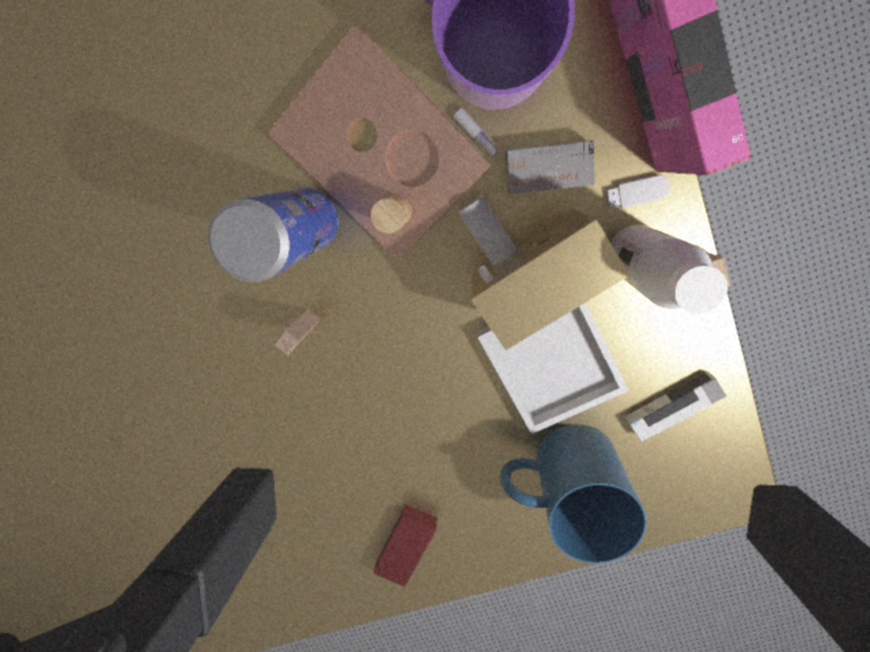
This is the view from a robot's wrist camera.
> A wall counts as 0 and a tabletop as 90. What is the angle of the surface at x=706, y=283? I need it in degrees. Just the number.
90
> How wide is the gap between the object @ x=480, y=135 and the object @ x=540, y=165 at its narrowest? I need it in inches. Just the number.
0.2
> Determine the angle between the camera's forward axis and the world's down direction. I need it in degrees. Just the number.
18
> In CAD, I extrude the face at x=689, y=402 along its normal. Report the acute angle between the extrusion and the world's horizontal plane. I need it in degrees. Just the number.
89
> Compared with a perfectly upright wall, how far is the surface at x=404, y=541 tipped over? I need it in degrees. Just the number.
90
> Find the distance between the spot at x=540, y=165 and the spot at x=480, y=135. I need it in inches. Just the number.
2.1
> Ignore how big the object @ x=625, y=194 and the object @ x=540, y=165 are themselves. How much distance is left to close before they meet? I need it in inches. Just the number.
0.6
